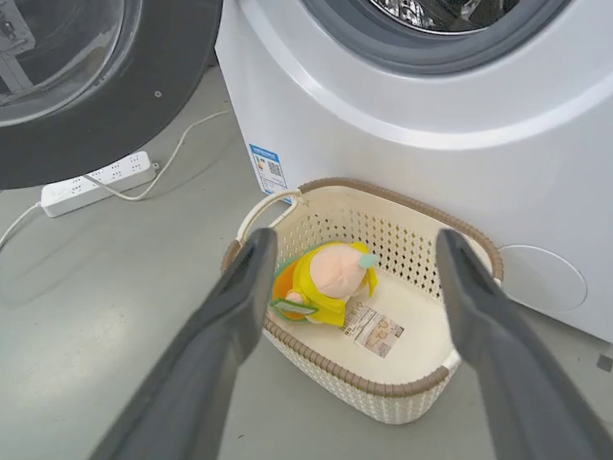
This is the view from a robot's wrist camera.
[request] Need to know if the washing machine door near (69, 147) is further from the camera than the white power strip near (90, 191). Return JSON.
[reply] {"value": false}
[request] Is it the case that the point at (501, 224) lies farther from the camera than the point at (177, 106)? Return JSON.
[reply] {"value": false}
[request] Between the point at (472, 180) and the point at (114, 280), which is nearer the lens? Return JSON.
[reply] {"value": "point at (472, 180)"}
